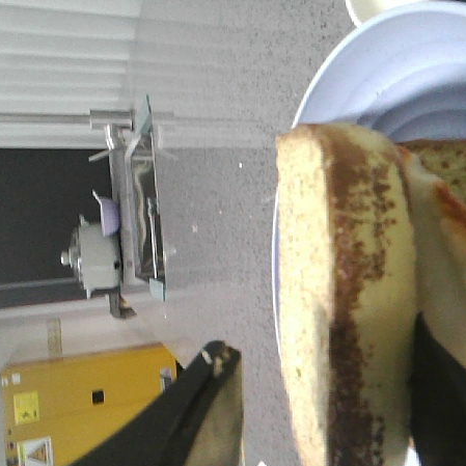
How far ahead of the fingertips, along the approach axis, is the round plate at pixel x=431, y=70 (centimetres)?
9.4 cm.
I need to center on the round plate. Shift left or right?
Right.
Is the fingertip distance to the bread at pixel x=348, y=251 shorter than 6 cm? Return a boolean.
True
